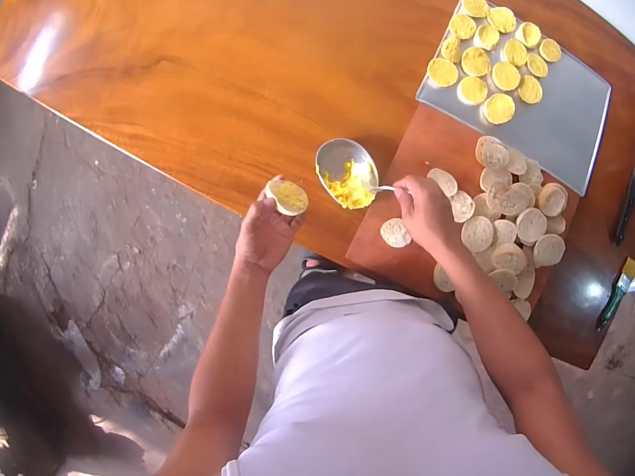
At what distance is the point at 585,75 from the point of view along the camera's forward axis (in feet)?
2.085

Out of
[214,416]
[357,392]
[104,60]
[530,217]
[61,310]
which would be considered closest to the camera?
[357,392]

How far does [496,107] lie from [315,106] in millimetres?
379

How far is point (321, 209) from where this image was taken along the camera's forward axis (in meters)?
0.694

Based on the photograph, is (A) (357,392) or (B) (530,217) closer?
(A) (357,392)

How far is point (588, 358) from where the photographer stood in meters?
0.682

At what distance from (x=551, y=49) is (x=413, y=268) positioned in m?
0.618

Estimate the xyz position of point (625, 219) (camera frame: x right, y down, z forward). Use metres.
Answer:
(0.753, -0.031, 0.643)

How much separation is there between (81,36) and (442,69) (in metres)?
0.916

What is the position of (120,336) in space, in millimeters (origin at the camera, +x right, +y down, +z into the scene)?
(-983, 501, 1556)

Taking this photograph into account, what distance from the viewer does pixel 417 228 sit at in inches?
20.12

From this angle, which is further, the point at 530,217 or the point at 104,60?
the point at 104,60

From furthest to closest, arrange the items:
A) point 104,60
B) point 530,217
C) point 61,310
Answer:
1. point 61,310
2. point 104,60
3. point 530,217

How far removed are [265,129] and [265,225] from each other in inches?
9.84

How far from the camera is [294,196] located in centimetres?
52.8

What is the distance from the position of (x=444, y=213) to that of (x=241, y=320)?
0.328 meters

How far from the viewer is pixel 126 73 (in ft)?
2.313

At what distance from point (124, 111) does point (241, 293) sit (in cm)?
54.3

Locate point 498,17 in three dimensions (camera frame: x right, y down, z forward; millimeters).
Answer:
(404, -499, 625)

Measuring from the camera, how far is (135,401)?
152.7 cm

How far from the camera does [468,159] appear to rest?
2.146ft

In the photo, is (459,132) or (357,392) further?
(459,132)

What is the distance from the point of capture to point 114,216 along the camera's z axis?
153.3cm
